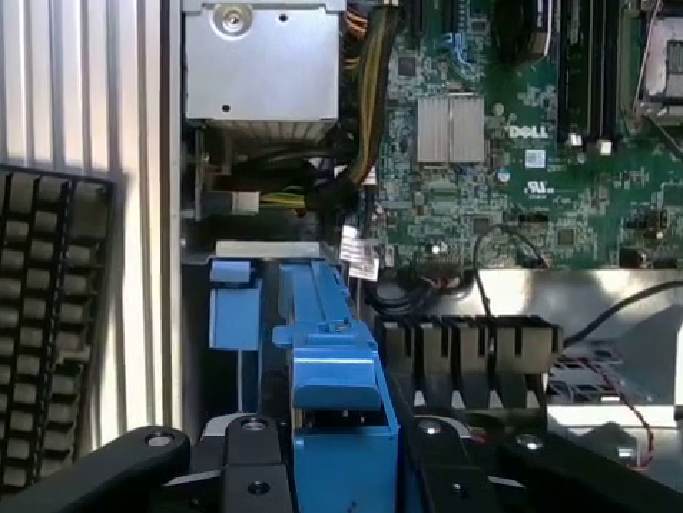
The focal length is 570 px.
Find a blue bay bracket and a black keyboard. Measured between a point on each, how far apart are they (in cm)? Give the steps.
Blue bay bracket: pixel (345, 463), depth ~ 11.3 cm
Black keyboard: pixel (7, 294), depth ~ 37.1 cm
Offset across the image ~ 19.6 cm
Depth offset = 37.1 - 11.3 = 25.8 cm
Distance = sqrt(offset across the image**2 + depth offset**2) = sqrt(19.6**2 + 25.8**2) = 32.4 cm
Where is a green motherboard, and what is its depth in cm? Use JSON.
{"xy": [656, 198], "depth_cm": 38.3}
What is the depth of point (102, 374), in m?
0.407
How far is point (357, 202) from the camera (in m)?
0.332
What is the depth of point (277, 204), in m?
0.307
